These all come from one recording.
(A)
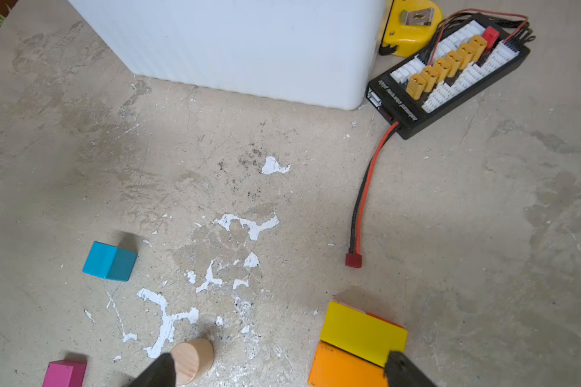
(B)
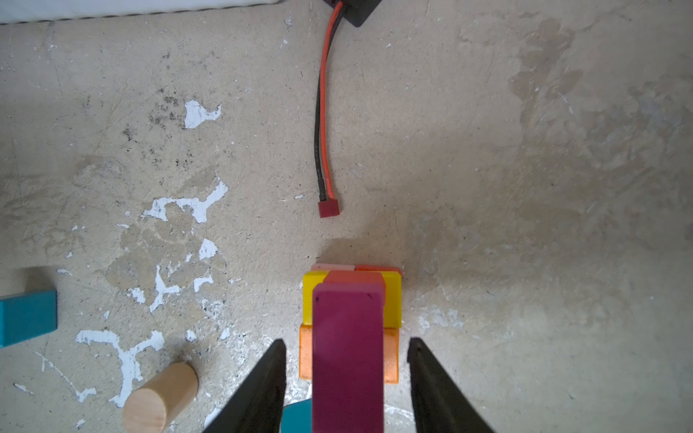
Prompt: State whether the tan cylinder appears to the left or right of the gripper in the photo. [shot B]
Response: Left.

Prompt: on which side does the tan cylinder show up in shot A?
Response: Left.

